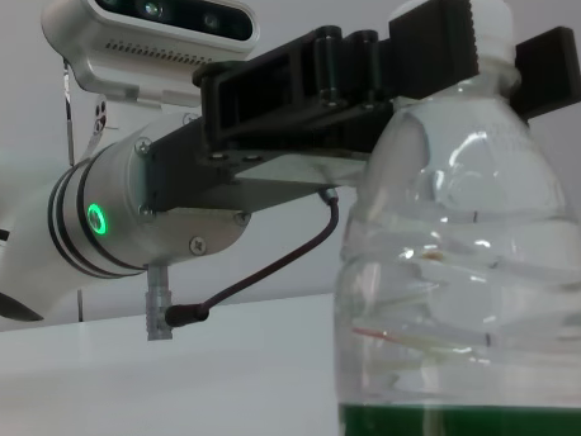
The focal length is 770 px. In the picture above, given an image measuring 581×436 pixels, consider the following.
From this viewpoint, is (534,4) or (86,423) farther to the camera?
(534,4)

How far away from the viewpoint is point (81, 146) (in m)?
0.781

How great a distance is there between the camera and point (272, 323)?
810 millimetres

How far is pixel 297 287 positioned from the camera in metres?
0.895

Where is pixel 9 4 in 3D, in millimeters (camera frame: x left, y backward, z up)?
(269, -725, 205)

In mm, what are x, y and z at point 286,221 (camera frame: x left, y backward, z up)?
(5, -869, -4)

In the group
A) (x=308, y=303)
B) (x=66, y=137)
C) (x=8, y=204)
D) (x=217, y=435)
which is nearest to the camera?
(x=8, y=204)

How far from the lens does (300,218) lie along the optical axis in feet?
2.864

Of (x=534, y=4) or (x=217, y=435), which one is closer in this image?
(x=217, y=435)

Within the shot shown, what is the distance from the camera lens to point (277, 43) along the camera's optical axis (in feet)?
2.662

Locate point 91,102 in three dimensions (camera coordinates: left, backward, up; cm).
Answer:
(20.1, -77.1, 11.8)

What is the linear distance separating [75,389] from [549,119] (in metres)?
0.486

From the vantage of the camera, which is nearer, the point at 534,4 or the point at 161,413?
the point at 161,413

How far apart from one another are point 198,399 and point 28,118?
0.330m

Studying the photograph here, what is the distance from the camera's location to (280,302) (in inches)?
34.13

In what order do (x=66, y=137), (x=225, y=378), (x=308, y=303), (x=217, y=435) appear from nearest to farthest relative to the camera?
(x=217, y=435) → (x=225, y=378) → (x=66, y=137) → (x=308, y=303)

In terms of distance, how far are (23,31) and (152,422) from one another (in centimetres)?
39.3

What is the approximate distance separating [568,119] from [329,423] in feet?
1.106

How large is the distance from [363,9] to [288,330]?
1.157ft

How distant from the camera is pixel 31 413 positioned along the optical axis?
0.624 metres

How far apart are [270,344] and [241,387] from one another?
0.305 feet

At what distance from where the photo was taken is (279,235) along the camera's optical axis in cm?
87.1

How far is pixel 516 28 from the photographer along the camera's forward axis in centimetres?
73.9
